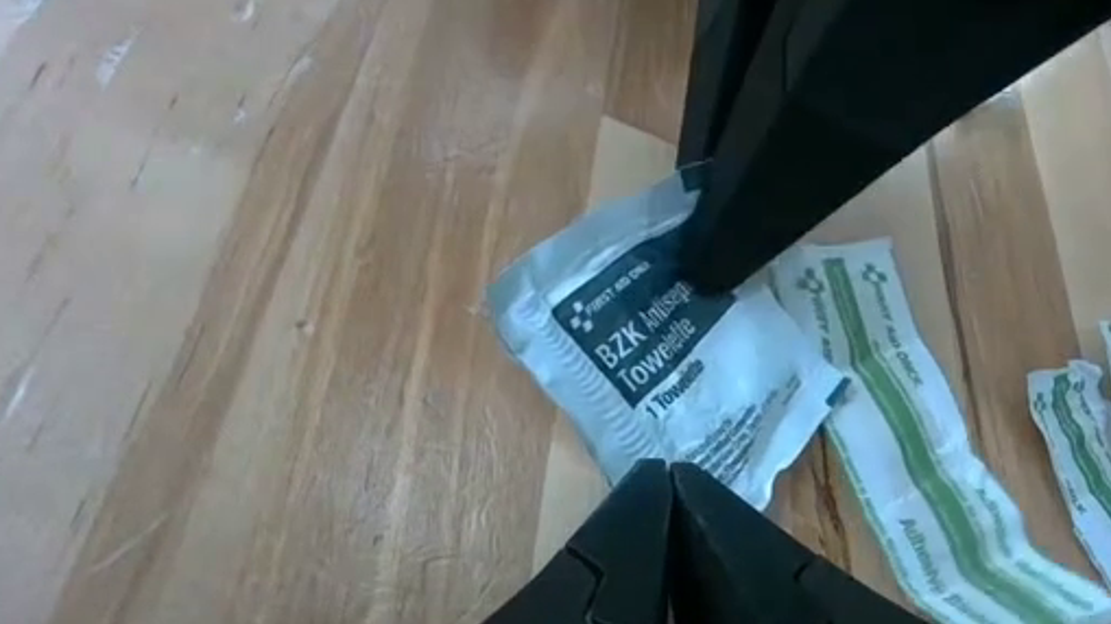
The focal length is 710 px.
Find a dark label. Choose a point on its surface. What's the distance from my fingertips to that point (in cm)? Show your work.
Where the fingertips would meet: pixel (670, 509), depth: about 11.0 cm
Dark label: pixel (636, 317), depth: about 11.6 cm
Ahead = object depth - fingertip depth = 11.6 - 11.0 = 0.6 cm
Right of the fingertips: about -0.5 cm
Down from the fingertips: about -3.0 cm
Straight-line distance = sqrt(ahead^2 + right^2 + down^2) = sqrt(0.6^2 + (-0.5)^2 + (-3.0)^2) = 3.1 cm
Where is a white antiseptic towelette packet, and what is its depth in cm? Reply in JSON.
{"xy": [684, 376], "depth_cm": 11.8}
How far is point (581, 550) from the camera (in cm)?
7.5
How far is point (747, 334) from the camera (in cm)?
12.5
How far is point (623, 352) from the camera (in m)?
0.12
